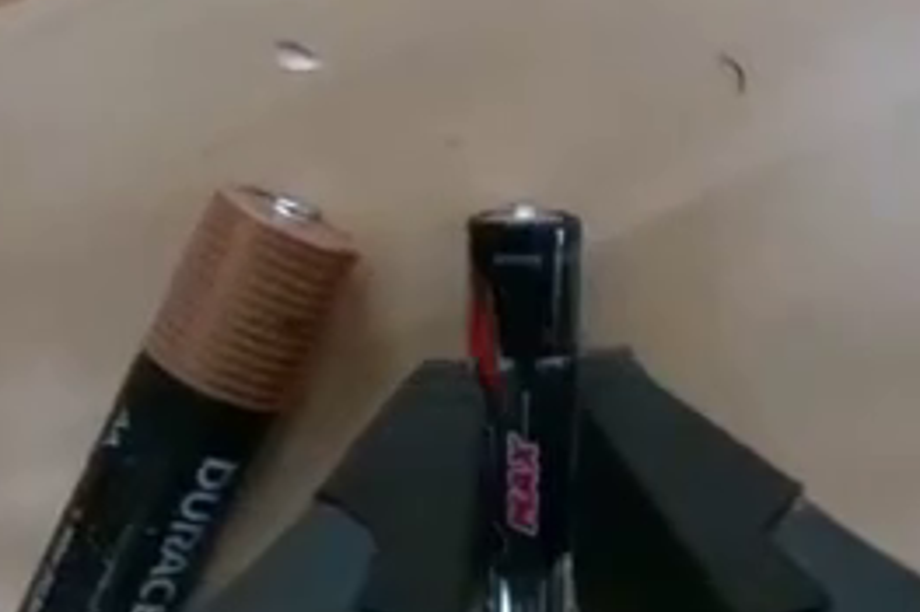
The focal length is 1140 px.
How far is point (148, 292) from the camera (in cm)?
9.0
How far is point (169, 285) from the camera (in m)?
0.09
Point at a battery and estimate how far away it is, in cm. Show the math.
Position in the image: (218, 375)
Endpoints: (116, 396), (249, 459)
Apparent span = sqrt((249 - 116)**2 + (459 - 396)**2) = 147 px
Real span ~ 1.1 cm
Distance = focal length * real span / apparent span = 1140 * 1.1 / 147 = 8.5 cm
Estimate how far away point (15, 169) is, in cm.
8.9
